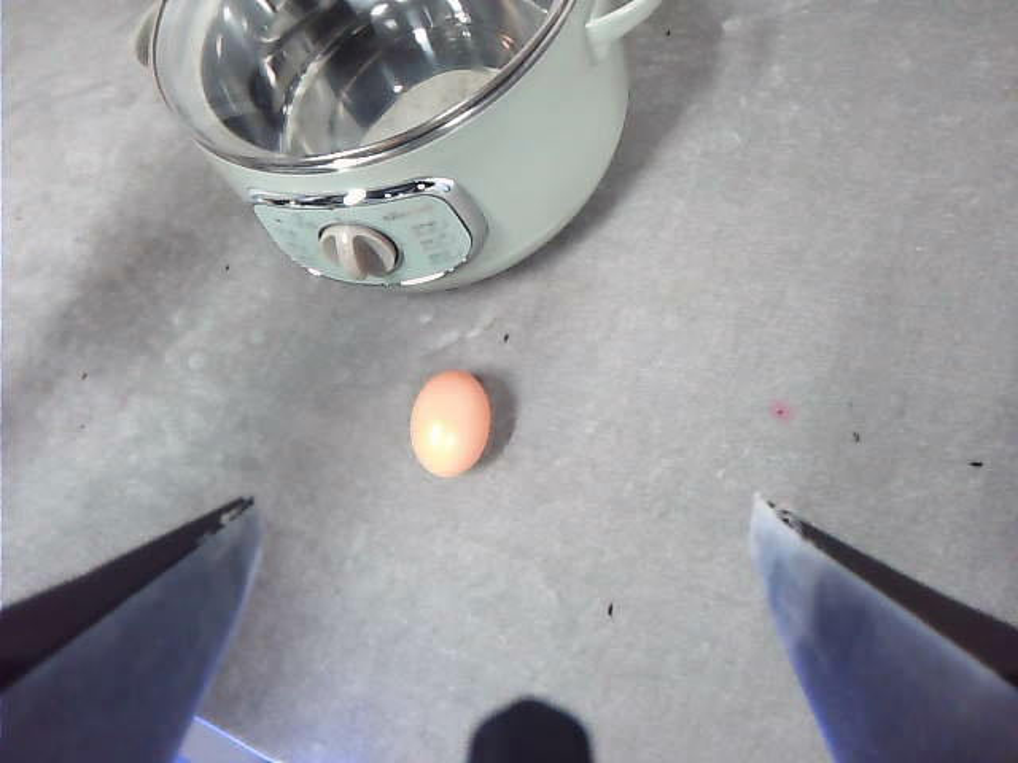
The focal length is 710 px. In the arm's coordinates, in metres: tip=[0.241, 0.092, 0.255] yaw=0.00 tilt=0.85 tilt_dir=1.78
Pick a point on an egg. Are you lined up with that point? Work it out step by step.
Egg: at (450, 420)
Where the gripper would land, going straight down: (632, 648)
Offset right in the image ≈ -0.084 m
Offset up in the image ≈ 0.109 m
Image right, in the arm's axes = (cos(yaw), sin(yaw)) = (cos(0.00), sin(0.00)) = (1.000, 0.000)
Image up, in the arm's axes = (-sin(yaw), cos(yaw)) = (0.000, 1.000)
Move = offset right · image right + offset up · image up = -0.084 · (1.000, 0.000) + 0.109 · (0.000, 1.000) = (-0.084, 0.109) m
New position = tip + move = (0.241, 0.092) + (-0.084, 0.109) = (0.157, 0.201) m
Length of the move = √((-0.084)² + 0.109²) = 0.138 m
Lined up (within 0.02 m)? 0.138 ≥ 0.02, so no
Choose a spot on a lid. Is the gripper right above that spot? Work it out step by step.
Lid: at (277, 83)
Where the gripper would land, going straight down: (632, 648)
Offset right in the image ≈ -0.186 m
Offset up in the image ≈ 0.316 m
Image right, in the arm's axes = (cos(yaw), sin(yaw)) = (cos(0.00), sin(0.00)) = (1.000, 0.000)
Image up, in the arm's axes = (-sin(yaw), cos(yaw)) = (0.000, 1.000)
Move = offset right · image right + offset up · image up = -0.186 · (1.000, 0.000) + 0.316 · (0.000, 1.000) = (-0.186, 0.316) m
New position = tip + move = (0.241, 0.092) + (-0.186, 0.316) = (0.055, 0.408) m
Length of the move = √((-0.186)² + 0.316²) = 0.367 m
Lined up (within 0.02 m)? 0.367 ≥ 0.02, so no
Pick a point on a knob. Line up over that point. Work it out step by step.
Knob: at (366, 253)
Where the gripper would land, going straight down: (632, 648)
Offset right in the image ≈ -0.115 m
Offset up in the image ≈ 0.181 m
Image right, in the arm's axes = (cos(yaw), sin(yaw)) = (cos(0.00), sin(0.00)) = (1.000, 0.000)
Image up, in the arm's axes = (-sin(yaw), cos(yaw)) = (0.000, 1.000)
Move = offset right · image right + offset up · image up = -0.115 · (1.000, 0.000) + 0.181 · (0.000, 1.000) = (-0.115, 0.181) m
New position = tip + move = (0.241, 0.092) + (-0.115, 0.181) = (0.126, 0.273) m
Length of the move = √((-0.115)² + 0.181²) = 0.214 m
Lined up before moving (within 0.02 m)? 0.214 ≥ 0.02, so no
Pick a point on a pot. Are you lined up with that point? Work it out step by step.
Pot: at (407, 143)
Where the gripper would land, going straight down: (632, 648)
Offset right in the image ≈ -0.074 m
Offset up in the image ≈ 0.198 m
Image right, in the arm's axes = (cos(yaw), sin(yaw)) = (cos(0.00), sin(0.00)) = (1.000, 0.000)
Image up, in the arm's axes = (-sin(yaw), cos(yaw)) = (0.000, 1.000)
Move = offset right · image right + offset up · image up = -0.074 · (1.000, 0.000) + 0.198 · (0.000, 1.000) = (-0.074, 0.198) m
New position = tip + move = (0.241, 0.092) + (-0.074, 0.198) = (0.167, 0.290) m
Length of the move = √((-0.074)² + 0.198²) = 0.211 m
Lined up (within 0.02 m)? 0.211 ≥ 0.02, so no
